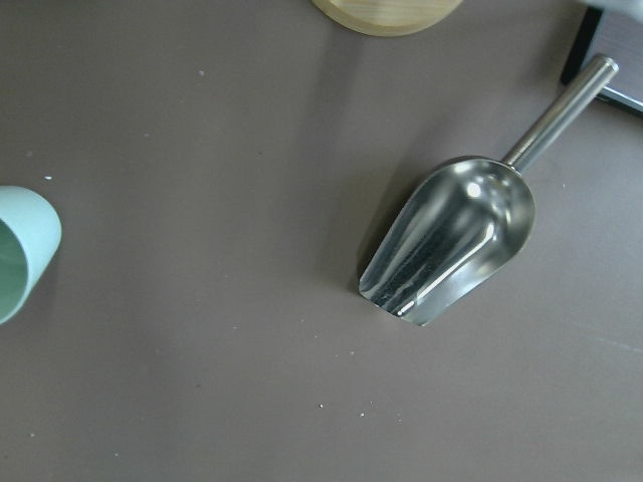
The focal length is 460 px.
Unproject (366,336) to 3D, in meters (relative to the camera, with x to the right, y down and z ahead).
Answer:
(0.037, 0.082, 0.392)

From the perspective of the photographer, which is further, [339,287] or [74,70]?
[339,287]

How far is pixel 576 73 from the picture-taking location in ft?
1.15

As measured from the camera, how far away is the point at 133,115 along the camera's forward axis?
0.31 m

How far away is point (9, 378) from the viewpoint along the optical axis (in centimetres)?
34.4

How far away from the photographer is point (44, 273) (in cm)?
32.9

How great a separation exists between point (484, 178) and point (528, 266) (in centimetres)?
12.1

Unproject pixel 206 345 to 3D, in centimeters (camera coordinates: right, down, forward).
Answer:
(-9.2, 8.4, 36.7)

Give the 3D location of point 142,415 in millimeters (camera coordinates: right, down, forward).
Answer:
(-145, 141, 373)

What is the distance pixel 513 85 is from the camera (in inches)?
14.04

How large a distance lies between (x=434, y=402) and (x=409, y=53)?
299mm

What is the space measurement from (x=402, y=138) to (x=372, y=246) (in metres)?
0.09

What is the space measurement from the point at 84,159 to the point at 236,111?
107 millimetres

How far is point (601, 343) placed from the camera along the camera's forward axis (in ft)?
1.45

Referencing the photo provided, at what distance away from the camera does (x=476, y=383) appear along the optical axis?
42.8 cm

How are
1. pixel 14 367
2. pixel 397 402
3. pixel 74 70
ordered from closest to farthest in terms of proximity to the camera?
1. pixel 74 70
2. pixel 14 367
3. pixel 397 402

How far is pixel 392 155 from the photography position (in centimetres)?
35.4

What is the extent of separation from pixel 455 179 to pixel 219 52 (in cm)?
18.3

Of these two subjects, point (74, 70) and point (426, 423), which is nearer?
point (74, 70)

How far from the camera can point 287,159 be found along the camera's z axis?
33.9 cm

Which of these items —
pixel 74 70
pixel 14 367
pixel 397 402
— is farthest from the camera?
pixel 397 402

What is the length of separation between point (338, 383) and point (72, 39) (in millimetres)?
321

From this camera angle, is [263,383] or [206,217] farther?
[263,383]
